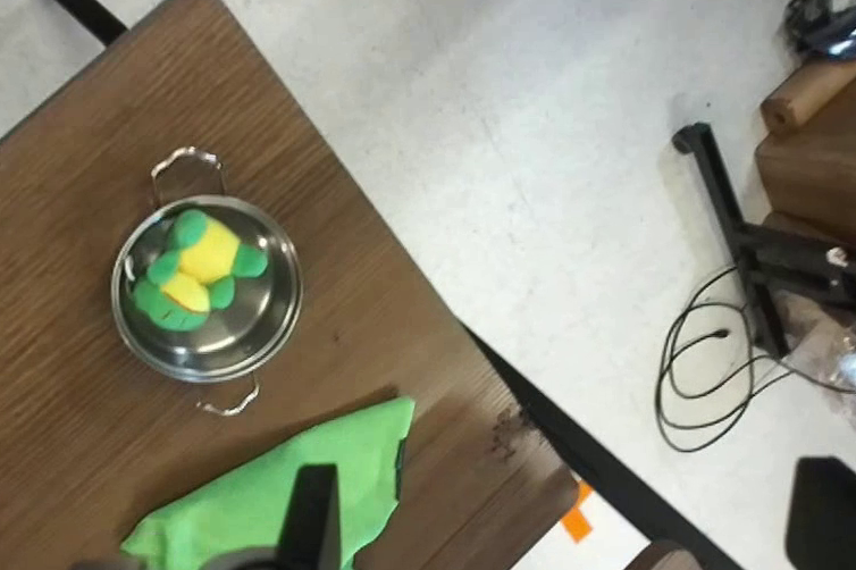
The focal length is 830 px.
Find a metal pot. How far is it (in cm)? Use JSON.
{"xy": [214, 354], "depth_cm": 45.7}
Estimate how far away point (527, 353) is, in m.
1.510
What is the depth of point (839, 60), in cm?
146.6
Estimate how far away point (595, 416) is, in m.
1.641
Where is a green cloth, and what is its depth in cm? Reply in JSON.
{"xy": [228, 516], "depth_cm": 48.1}
